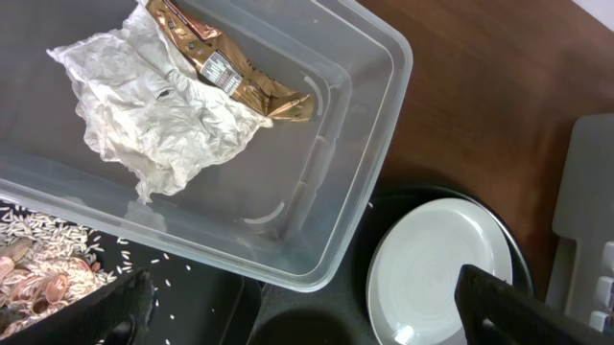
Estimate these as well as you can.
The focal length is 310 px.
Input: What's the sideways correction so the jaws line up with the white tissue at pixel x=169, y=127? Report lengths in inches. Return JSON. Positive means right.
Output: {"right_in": -4.0}
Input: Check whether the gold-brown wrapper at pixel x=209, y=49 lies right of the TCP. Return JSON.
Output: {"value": false}
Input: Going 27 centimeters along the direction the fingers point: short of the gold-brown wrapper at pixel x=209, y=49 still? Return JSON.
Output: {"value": false}
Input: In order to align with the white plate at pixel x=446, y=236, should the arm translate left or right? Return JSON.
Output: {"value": "right"}
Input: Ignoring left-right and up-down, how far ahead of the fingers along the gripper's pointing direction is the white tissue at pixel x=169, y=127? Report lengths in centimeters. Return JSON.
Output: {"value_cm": 14.7}
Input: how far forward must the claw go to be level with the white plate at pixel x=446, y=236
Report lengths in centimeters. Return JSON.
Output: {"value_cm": 21.4}
